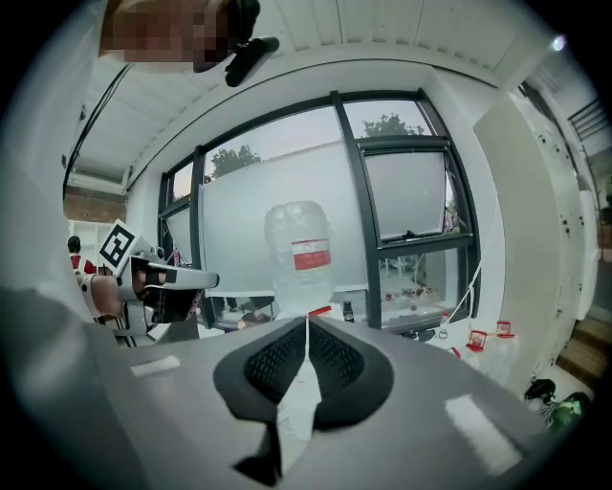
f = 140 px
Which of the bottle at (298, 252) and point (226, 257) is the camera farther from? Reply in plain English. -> Point (226, 257) is the more distant one.
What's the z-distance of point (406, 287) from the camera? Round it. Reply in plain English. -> That's 1.09 meters.
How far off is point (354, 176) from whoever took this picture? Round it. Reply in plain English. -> I'd estimate 0.98 meters.
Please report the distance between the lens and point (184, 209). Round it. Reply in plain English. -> 1.54 meters or so.
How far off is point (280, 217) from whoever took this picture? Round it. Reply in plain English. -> I'd estimate 0.52 meters.
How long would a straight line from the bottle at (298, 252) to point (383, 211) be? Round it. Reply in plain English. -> About 0.94 meters, straight-line.
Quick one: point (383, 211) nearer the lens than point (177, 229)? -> Yes
